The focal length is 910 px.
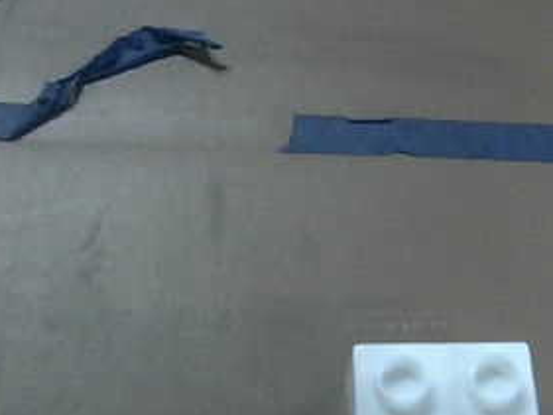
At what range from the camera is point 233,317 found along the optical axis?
18.5 cm

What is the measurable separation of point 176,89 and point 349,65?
41 mm

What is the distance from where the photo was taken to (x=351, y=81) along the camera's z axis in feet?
0.698

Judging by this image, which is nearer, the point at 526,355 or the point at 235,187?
the point at 526,355

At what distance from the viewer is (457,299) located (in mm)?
187

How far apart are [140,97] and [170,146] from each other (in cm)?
1.5

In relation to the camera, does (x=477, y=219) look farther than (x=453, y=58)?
No

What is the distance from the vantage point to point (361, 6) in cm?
22.3

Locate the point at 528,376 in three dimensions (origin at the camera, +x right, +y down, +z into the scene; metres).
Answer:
(0.044, 0.030, 0.157)

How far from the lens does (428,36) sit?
0.719ft

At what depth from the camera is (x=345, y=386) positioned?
0.178 m

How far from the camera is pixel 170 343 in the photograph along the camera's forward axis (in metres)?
0.183

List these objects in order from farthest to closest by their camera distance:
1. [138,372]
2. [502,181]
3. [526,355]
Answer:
1. [502,181]
2. [138,372]
3. [526,355]

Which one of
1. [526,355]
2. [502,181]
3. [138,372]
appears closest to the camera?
[526,355]

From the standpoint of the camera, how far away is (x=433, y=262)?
0.191 m

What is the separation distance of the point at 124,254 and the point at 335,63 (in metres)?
0.067

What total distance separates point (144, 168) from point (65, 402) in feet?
0.173

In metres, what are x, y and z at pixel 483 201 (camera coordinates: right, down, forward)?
(0.046, -0.001, 0.197)

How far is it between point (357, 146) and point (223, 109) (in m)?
0.032

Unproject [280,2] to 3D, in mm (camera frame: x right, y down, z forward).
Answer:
(1, -50, 224)

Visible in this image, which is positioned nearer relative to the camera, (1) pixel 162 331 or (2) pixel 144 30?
(1) pixel 162 331

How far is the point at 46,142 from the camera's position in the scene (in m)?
0.204

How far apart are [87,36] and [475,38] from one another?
0.092 metres
